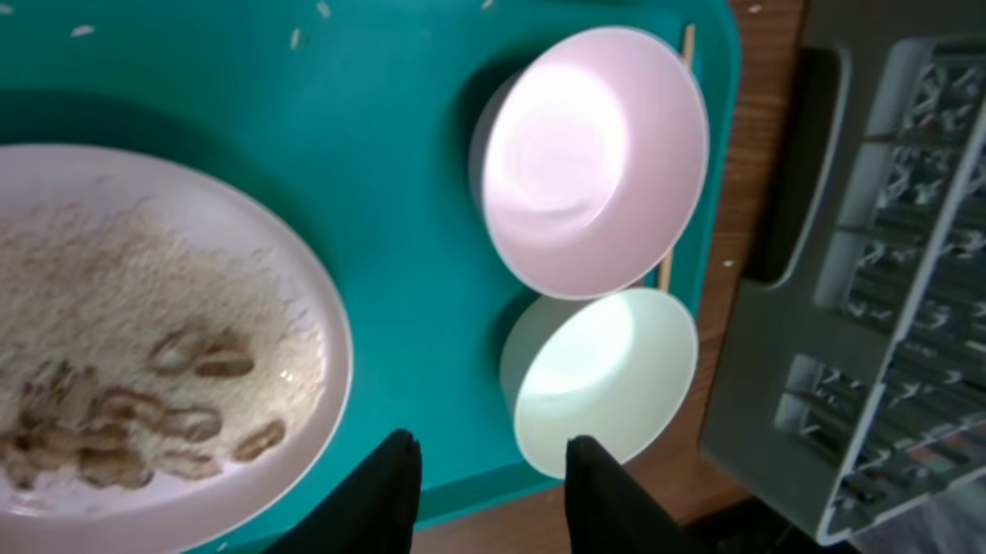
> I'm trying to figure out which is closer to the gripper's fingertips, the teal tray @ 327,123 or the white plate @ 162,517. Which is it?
The teal tray
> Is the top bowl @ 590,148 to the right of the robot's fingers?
Yes
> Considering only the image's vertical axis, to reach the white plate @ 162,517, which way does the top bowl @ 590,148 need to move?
Down
